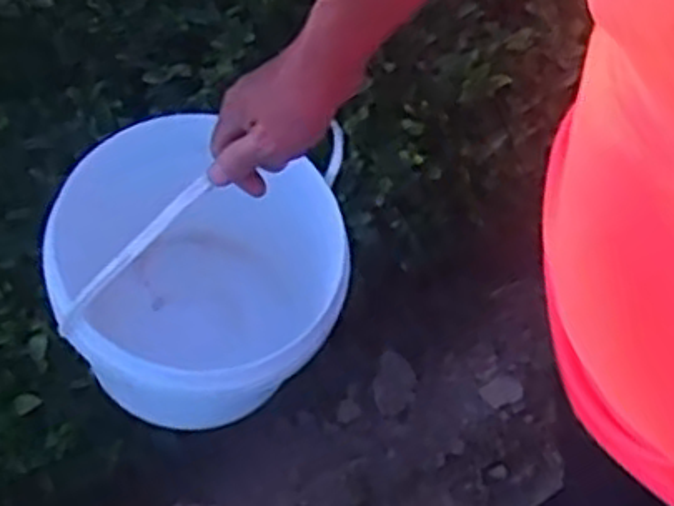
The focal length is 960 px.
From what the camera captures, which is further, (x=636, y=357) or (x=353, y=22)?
(x=353, y=22)

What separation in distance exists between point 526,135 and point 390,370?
1.304ft

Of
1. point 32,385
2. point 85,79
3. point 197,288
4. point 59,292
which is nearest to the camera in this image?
point 59,292

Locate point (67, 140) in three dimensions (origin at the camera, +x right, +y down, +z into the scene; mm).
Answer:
(-381, -159, 1364)

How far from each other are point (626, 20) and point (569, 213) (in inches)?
6.29

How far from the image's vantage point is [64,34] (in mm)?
1415

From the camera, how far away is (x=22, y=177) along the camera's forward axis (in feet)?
4.370

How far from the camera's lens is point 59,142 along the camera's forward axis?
4.464ft

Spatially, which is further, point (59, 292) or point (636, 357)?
point (59, 292)

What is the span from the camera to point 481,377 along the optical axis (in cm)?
138.6

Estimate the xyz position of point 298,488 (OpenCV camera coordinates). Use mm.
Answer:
(-53, 328, 1337)

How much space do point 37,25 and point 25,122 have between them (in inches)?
5.98

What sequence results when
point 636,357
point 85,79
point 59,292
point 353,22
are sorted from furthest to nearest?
point 85,79 > point 59,292 > point 353,22 > point 636,357

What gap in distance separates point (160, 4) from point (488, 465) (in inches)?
32.54

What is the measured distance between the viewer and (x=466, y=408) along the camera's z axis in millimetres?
1373

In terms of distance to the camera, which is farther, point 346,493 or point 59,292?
point 346,493

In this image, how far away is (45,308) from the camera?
4.229ft

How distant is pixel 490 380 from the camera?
1381mm

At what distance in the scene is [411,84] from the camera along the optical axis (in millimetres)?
1381

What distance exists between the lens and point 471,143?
135.9cm

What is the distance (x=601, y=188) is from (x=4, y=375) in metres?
1.036

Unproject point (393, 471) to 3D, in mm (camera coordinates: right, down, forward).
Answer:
(80, 308, 1351)

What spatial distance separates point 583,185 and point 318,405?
1041 mm
